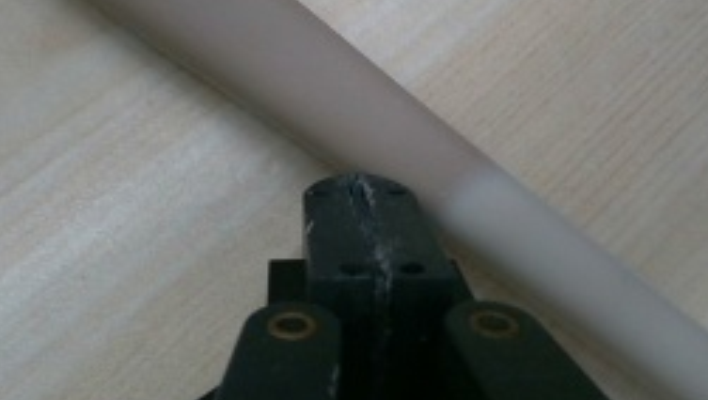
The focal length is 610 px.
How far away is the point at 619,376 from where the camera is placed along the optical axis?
11.2cm

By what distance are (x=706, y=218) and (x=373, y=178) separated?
0.080 meters

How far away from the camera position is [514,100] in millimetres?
133

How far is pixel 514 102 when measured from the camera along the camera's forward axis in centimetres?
13.3

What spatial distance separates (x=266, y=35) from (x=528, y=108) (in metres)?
0.061

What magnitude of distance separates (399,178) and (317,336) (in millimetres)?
38

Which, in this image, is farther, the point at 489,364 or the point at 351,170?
the point at 351,170

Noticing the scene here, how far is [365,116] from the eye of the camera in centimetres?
9.6

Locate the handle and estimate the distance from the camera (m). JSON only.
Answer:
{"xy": [272, 26], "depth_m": 0.099}

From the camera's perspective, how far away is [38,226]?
11.4 cm

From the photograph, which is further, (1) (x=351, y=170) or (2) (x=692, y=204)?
(2) (x=692, y=204)

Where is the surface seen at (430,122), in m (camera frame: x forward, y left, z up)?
(0.099, -0.012, 0.012)

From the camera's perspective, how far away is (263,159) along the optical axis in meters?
0.122

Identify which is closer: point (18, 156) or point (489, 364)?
point (489, 364)

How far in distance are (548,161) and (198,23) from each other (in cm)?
7.7

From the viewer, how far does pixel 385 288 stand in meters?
0.076

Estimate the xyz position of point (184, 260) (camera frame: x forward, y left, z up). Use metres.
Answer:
(0.117, 0.033, -0.012)

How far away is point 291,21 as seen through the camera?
96 millimetres
